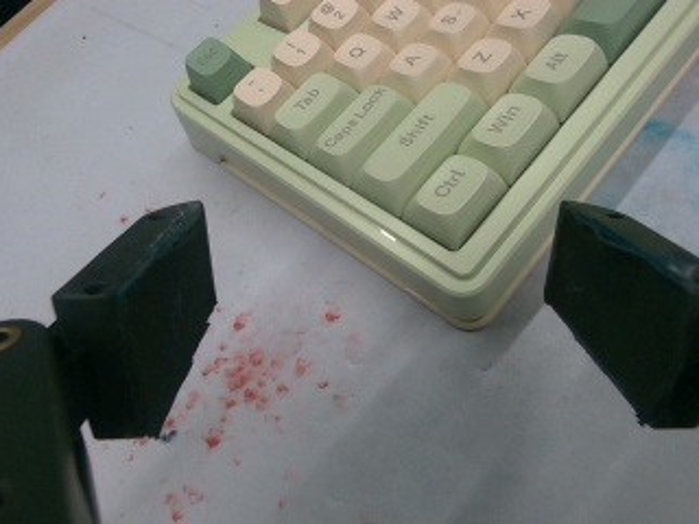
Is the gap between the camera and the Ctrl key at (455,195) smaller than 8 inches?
yep
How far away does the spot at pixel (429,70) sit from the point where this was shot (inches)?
5.5 inches
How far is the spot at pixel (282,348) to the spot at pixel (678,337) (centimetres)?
10.4 centimetres
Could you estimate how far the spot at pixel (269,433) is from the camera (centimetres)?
13.5 centimetres
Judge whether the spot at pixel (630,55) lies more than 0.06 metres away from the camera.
yep
